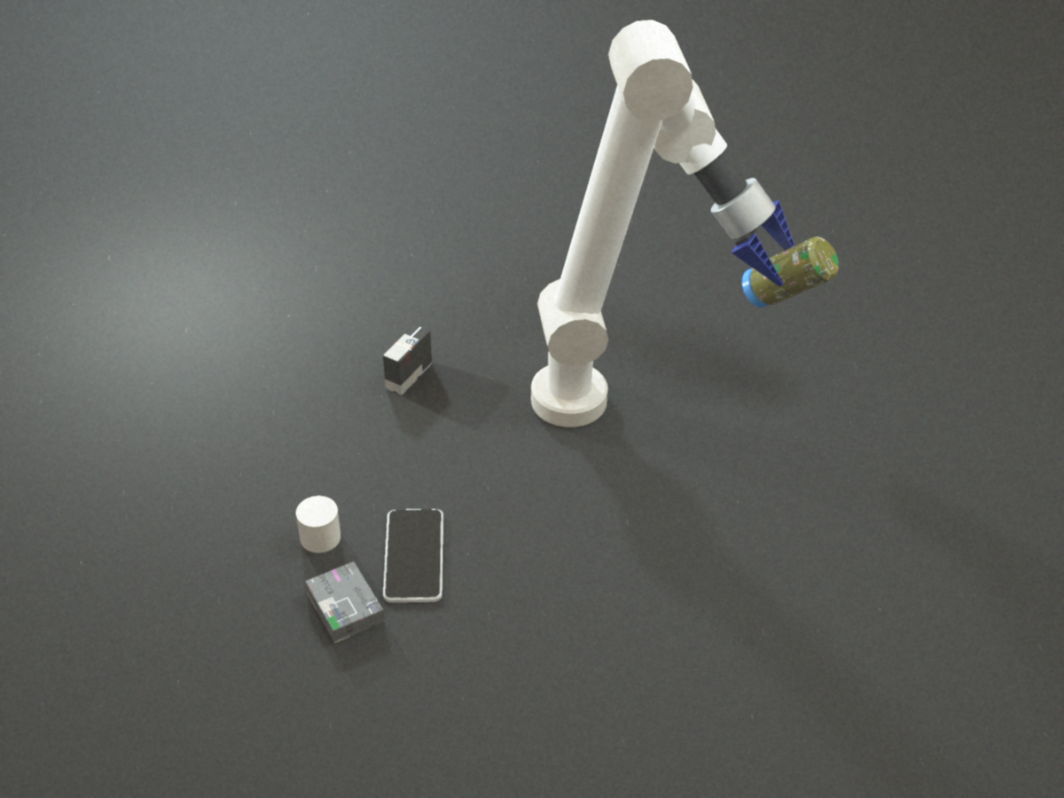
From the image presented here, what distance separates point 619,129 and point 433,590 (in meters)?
0.627

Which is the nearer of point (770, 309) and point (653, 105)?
point (653, 105)

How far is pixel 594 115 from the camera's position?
8.470 feet

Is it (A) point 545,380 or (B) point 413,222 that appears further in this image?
(B) point 413,222

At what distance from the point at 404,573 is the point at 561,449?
1.032 ft

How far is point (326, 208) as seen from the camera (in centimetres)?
234.8

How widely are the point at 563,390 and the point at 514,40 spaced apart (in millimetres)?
1121

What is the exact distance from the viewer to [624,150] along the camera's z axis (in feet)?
5.493

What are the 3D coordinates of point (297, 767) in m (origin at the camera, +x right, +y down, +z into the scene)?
(-0.269, 0.423, 1.550)

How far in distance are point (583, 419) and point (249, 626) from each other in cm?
56.2

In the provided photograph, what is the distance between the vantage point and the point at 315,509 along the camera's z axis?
1769 mm

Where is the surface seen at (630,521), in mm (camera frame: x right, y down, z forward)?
(134, 166, 1831)

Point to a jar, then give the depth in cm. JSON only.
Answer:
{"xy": [793, 272], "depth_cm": 184.9}

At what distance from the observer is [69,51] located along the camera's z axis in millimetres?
2730

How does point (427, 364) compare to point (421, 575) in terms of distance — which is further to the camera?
point (427, 364)

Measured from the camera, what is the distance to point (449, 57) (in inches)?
107.71

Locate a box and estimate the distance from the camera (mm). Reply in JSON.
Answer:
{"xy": [344, 602], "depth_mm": 1691}

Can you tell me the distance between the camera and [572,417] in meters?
1.943

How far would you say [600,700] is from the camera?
1.622m
